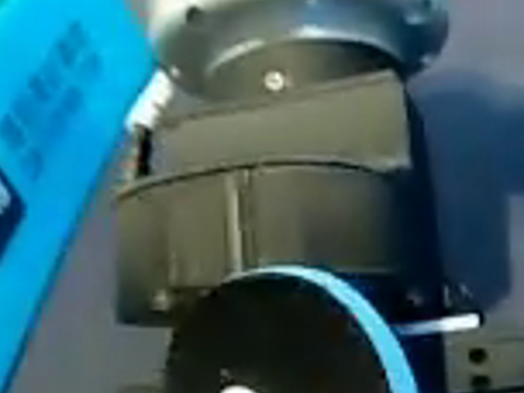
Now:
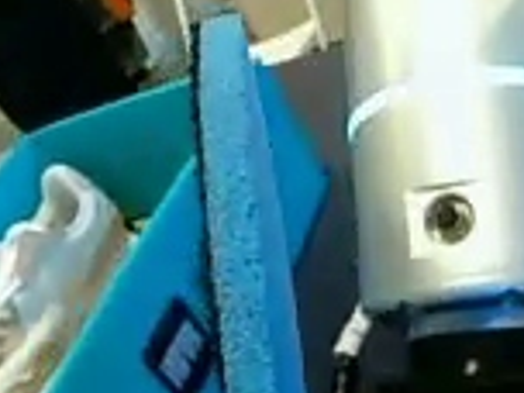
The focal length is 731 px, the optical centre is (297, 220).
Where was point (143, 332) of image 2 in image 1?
out of view
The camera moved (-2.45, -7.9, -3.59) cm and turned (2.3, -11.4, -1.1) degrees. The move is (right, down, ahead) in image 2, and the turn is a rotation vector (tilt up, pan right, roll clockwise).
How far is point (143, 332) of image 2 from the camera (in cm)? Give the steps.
In image 1: out of view, so can't triangulate
Depth ~ 42.3 cm
